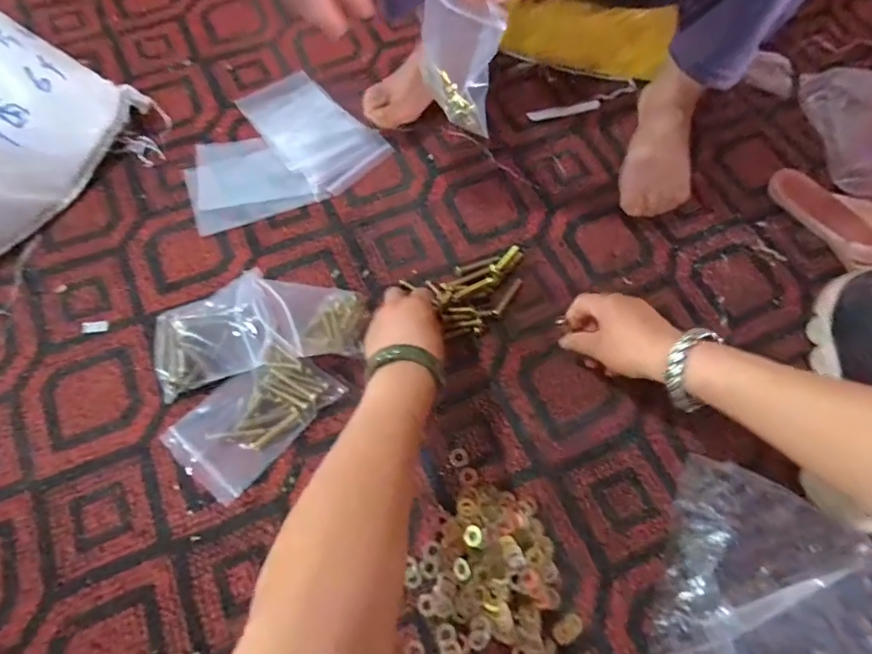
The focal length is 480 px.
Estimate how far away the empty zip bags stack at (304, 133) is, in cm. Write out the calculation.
Endpoints: (267, 85), (361, 178)
Physical size ≈ 16.8 cm
Size in the image = √((361 − 267)² + (178 − 85)²) = 132 px
Distance from the camera = focal length × physical size / size in the image = 480 × 16.8 / 132 = 61.1 cm
